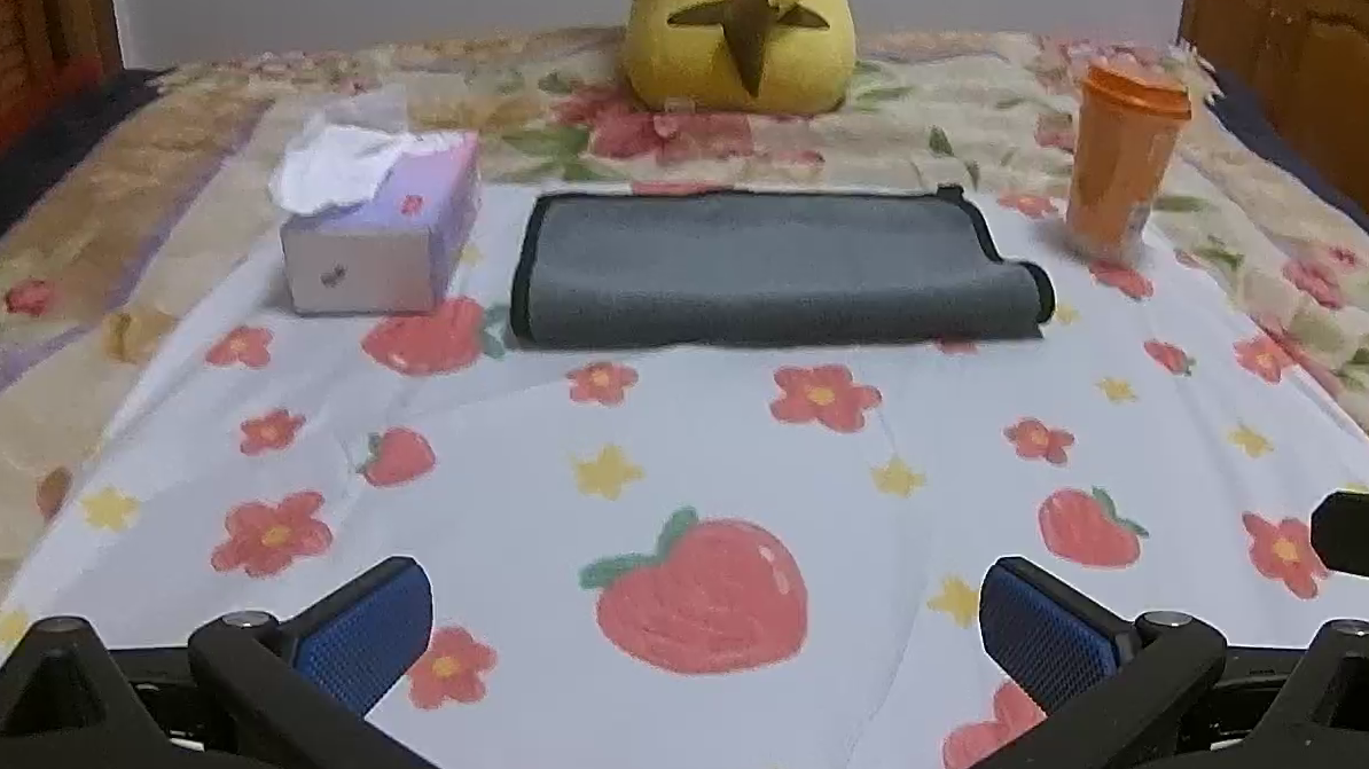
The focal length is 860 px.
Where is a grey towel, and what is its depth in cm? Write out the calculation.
Location: (777, 272)
Opposite edges: (515, 271), (1037, 265)
Apparent span = √((1037 − 515)² + (271 − 265)²) = 522 px
Actual span ≈ 29.6 cm
Distance from the camera = focal length × actual span ÷ apparent span = 860 × 29.6 ÷ 522 = 48.8 cm
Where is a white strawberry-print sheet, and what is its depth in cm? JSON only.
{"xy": [704, 479], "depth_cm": 36.0}
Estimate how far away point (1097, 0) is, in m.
1.767
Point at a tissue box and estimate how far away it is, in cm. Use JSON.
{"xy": [384, 234], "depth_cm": 43.1}
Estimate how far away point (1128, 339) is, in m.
0.474
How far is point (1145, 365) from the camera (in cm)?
45.0
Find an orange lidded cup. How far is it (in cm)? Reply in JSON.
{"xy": [1123, 165], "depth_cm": 51.7}
